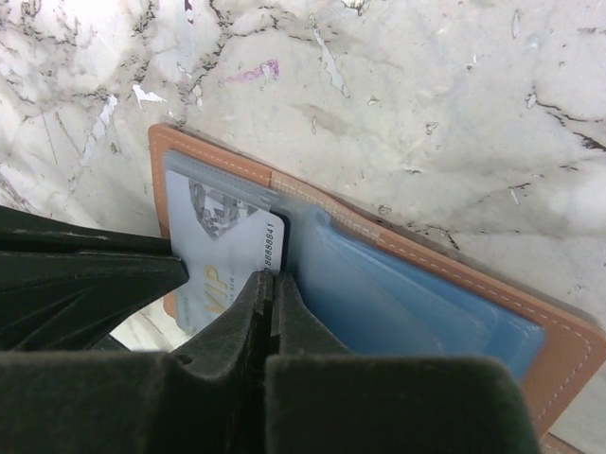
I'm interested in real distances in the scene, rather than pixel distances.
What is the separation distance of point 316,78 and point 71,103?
14.4cm

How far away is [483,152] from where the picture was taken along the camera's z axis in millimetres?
99

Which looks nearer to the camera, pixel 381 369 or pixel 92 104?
pixel 381 369

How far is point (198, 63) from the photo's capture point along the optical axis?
0.459 ft

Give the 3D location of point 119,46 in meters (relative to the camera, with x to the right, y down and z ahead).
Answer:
(-0.073, -0.072, 0.161)

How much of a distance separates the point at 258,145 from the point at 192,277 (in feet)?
0.230

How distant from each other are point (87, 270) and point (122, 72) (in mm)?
82

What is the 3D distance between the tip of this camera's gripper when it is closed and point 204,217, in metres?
0.036

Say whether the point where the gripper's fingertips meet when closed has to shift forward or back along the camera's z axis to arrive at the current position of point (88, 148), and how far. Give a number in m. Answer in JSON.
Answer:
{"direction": "forward", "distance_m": 0.055}

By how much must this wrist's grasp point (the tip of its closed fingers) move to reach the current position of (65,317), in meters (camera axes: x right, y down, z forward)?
(-0.079, 0.014, 0.001)

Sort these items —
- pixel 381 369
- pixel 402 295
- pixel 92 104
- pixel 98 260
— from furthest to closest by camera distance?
pixel 92 104
pixel 98 260
pixel 402 295
pixel 381 369

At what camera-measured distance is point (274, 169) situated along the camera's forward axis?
13.7cm

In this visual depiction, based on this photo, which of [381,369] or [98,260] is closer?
[381,369]

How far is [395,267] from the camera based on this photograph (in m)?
0.116

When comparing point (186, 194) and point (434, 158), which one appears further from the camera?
point (186, 194)

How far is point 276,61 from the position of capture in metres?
0.122

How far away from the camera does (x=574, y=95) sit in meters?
0.085

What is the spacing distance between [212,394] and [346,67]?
9.2 centimetres

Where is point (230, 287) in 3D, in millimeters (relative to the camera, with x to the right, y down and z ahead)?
(-29, 24, 164)

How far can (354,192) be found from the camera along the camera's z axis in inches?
4.86

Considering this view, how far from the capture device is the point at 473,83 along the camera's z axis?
9.4 cm

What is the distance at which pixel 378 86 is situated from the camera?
0.107 meters

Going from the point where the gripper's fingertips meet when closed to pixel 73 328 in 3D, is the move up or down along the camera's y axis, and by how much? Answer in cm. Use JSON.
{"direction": "down", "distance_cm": 2.0}

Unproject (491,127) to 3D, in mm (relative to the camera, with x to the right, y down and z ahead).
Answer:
(43, -23, 96)

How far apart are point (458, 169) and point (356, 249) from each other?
36 mm

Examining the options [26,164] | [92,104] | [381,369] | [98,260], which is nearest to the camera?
[381,369]

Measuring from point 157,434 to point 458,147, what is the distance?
9.3 cm
